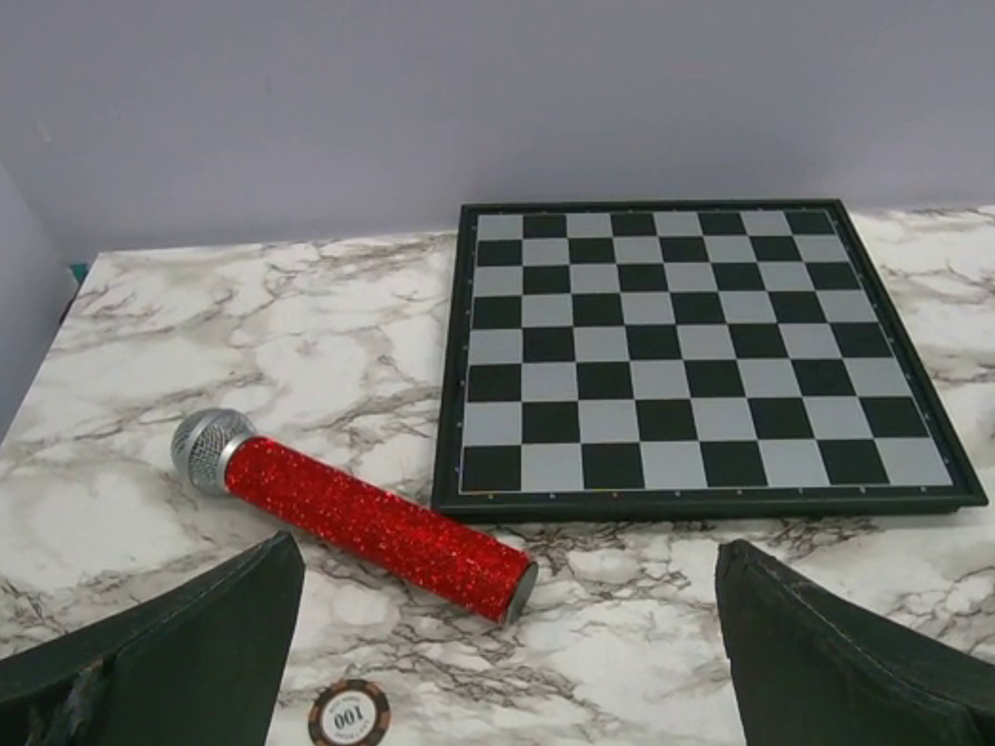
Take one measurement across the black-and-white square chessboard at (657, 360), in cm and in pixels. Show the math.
Real size ≈ 31.4 cm
Endpoints: (445, 364), (917, 356)
Apparent size = √((917 - 445)² + (364 - 356)²) = 472 px
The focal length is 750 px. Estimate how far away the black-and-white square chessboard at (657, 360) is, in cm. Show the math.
Depth = focal length × real size / apparent size = 750 × 31.4 / 472 = 49.9 cm
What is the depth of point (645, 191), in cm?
62.4
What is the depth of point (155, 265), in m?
0.611
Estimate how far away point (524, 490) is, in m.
0.430
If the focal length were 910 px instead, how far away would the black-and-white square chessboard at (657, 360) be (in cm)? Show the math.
Depth = focal length × real size / apparent size = 910 × 31.4 / 472 = 60.5 cm
